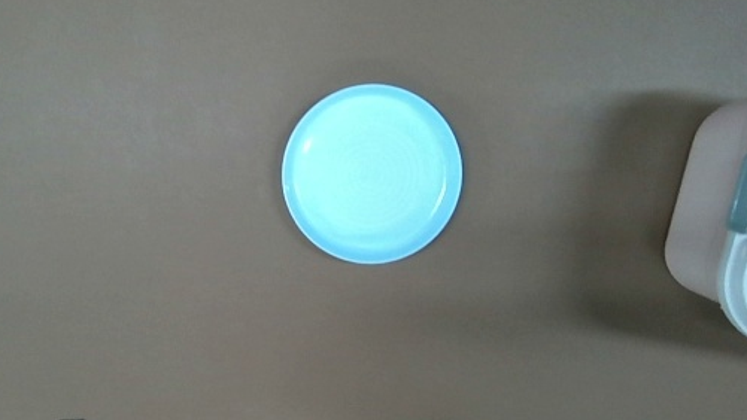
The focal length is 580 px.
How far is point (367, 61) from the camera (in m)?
0.605
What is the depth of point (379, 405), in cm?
65.1
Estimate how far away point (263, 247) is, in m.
0.638
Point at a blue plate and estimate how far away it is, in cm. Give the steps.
Location: (373, 155)
Endpoints: (282, 173), (461, 173)
Size in pixels = 461 - 282 = 179 px
Physical size ≈ 18.6 cm
Depth = focal length · physical size / size in pixels = 580 · 18.6 / 179 = 60.3 cm
